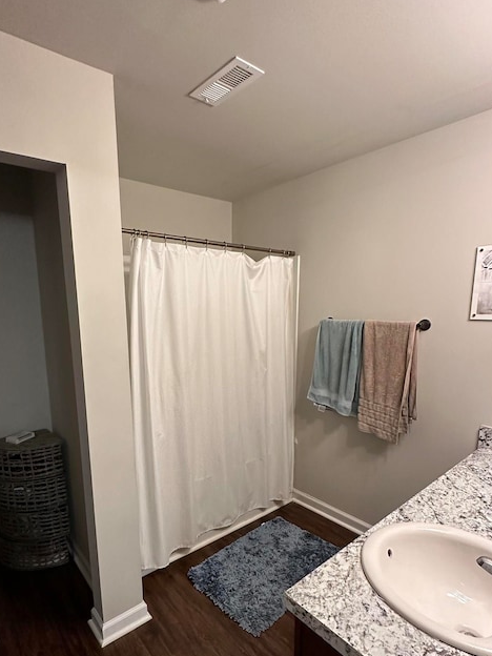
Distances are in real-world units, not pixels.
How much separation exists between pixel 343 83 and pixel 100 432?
5.82 feet

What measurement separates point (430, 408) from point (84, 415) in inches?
72.2

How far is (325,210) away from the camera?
8.12ft

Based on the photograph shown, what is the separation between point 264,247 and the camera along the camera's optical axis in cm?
289

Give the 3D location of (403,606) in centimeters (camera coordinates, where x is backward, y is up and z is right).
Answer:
(-74, -63, 35)

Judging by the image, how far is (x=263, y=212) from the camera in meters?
2.87

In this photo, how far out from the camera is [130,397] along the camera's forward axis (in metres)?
1.60

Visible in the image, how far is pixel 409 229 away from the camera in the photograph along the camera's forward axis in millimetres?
2098

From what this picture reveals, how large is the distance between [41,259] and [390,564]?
88.5 inches

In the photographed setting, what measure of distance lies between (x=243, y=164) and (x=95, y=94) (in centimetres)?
108

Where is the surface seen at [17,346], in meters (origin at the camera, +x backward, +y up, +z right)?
(-2.07, -0.13, -1.47)

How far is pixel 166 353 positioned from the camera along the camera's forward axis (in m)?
1.93

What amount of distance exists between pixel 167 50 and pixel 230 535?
101 inches

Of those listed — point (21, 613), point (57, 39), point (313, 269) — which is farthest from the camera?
point (313, 269)

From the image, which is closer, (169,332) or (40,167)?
(40,167)

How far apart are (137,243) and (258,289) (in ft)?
2.92

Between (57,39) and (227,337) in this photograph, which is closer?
(57,39)

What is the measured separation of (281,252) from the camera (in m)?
2.57

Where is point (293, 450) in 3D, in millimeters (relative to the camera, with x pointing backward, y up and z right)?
(-2668, -988, 368)

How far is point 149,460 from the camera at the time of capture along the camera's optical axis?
5.95 ft

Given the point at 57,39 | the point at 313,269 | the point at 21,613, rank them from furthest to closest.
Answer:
the point at 313,269
the point at 21,613
the point at 57,39

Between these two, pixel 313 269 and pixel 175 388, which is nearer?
pixel 175 388

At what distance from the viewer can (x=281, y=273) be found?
100.0 inches
